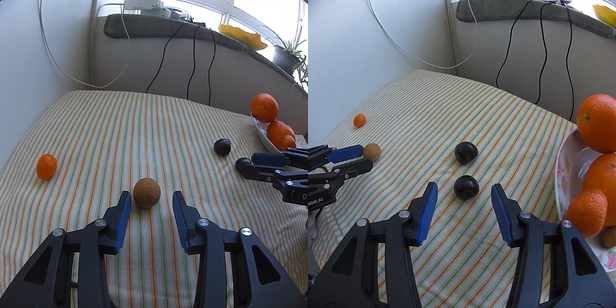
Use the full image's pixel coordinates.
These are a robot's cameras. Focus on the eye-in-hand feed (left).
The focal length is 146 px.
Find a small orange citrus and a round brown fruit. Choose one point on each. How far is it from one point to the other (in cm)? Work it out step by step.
Small orange citrus: at (46, 166), depth ≈ 12.2 cm
Round brown fruit: at (147, 192), depth ≈ 11.8 cm
Difference in the image plane ≈ 10.7 cm
Depth difference = 12.2 - 11.8 = 0.4 cm
Straight-line distance = sqrt(difference in the image plane^2 + depth difference^2) = sqrt(10.7^2 + 0.4^2) = 10.7 cm
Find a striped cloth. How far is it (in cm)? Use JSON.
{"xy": [107, 133], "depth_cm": 18.7}
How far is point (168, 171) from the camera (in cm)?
16.0
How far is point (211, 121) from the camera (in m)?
0.247
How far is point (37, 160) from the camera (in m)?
0.140
